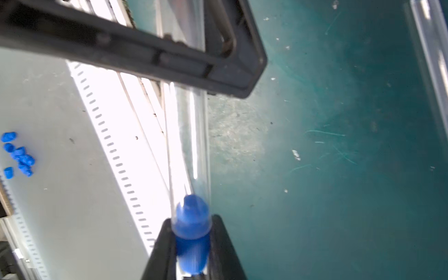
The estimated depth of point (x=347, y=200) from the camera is 10.3in.
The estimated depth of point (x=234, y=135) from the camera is 10.6in.
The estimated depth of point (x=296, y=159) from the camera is 10.3in.
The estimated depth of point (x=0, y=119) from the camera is 15.6in.
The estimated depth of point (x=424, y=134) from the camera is 8.8in.
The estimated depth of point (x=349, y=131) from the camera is 9.3in.
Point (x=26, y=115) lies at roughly 14.6in from the camera.
